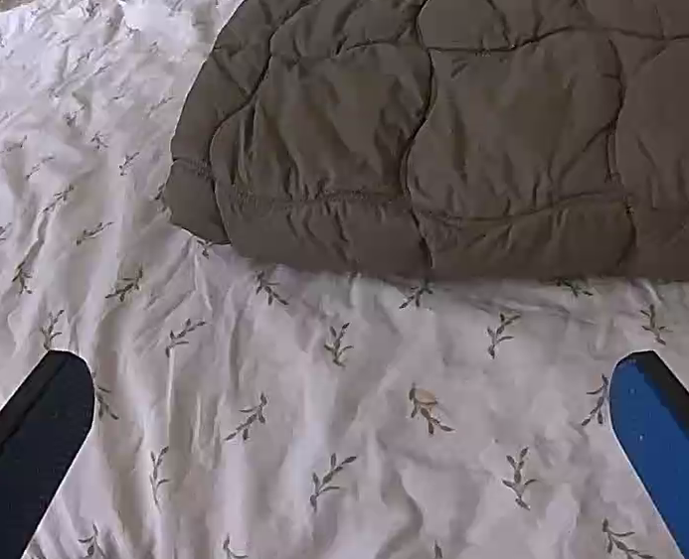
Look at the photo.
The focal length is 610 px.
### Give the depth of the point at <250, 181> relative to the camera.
11 inches.

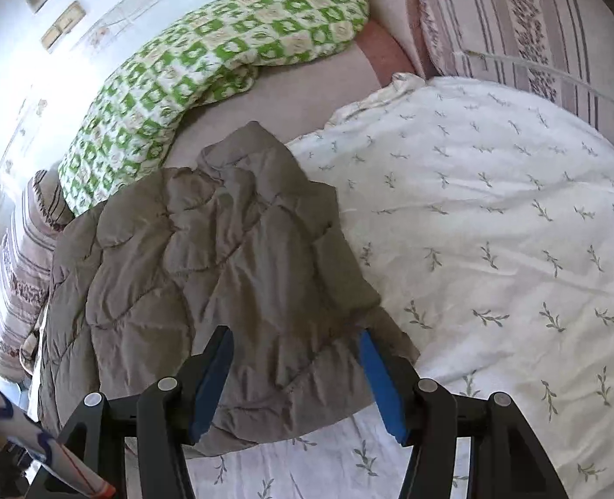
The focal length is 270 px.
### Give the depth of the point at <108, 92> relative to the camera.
13 inches.

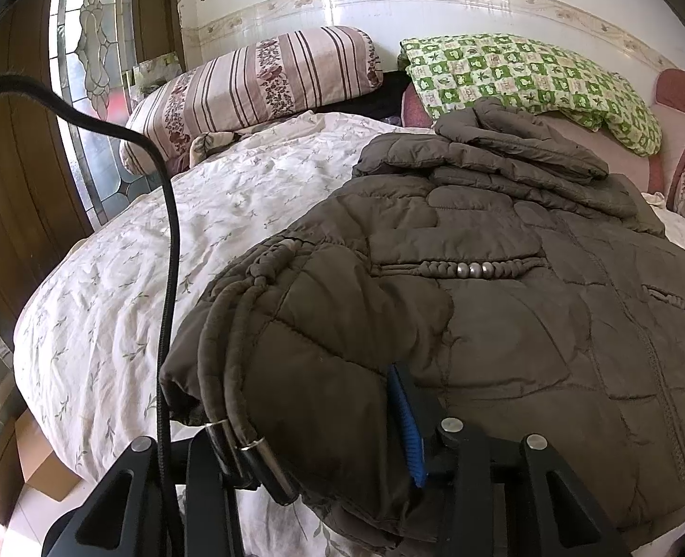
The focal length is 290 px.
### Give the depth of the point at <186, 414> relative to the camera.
3 inches.

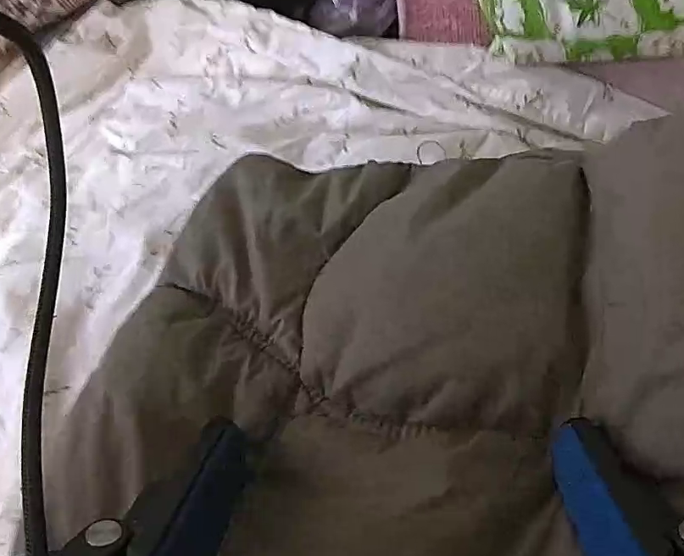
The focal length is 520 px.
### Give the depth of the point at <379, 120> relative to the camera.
12 inches.

